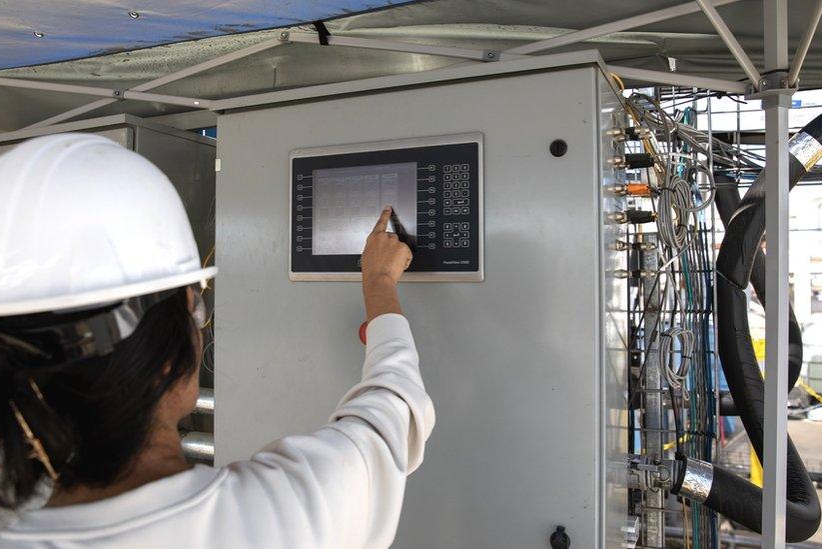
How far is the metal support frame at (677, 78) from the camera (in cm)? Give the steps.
Edge pixels: (609, 71), (747, 88)
Physical span ≈ 36.8 cm
Apparent span = √((747 - 609)² + (88 - 71)²) = 139 px
Focal length ≈ 630 px
Depth = focal length · physical span / apparent span = 630 · 36.8 / 139 = 166.8 cm
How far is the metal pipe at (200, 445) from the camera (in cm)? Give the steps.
Edge pixels: (181, 446), (214, 446)
Physical span ≈ 11.2 cm
Apparent span = 214 - 181 = 33 px
Depth = focal length · physical span / apparent span = 630 · 11.2 / 33 = 213.8 cm
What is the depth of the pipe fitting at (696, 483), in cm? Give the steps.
Edge pixels: (702, 460), (692, 500)
Physical span ≈ 11.2 cm
Apparent span = √((702 - 692)² + (500 - 460)²) = 41 px
Depth = focal length · physical span / apparent span = 630 · 11.2 / 41 = 172.1 cm
